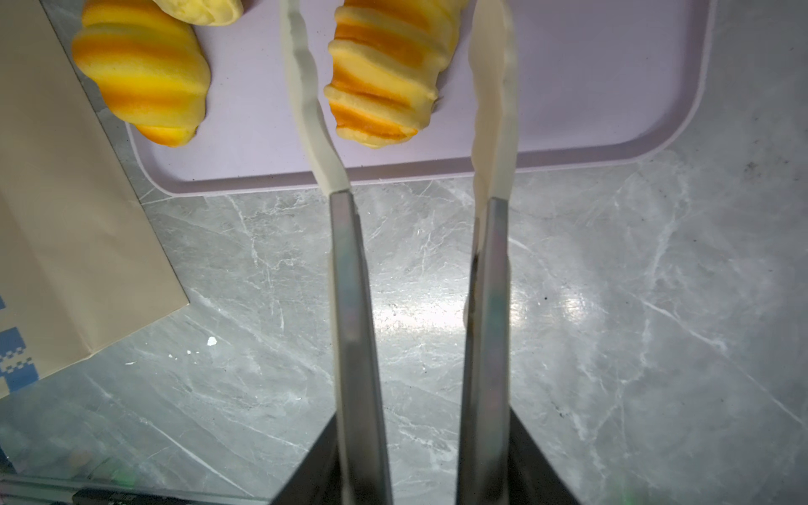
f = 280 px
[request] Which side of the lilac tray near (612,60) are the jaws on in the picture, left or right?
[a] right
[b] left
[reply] b
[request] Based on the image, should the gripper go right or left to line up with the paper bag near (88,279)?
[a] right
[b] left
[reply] b
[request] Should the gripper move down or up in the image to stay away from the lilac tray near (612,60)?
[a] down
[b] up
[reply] a
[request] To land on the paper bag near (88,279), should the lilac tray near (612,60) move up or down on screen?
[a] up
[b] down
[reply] b
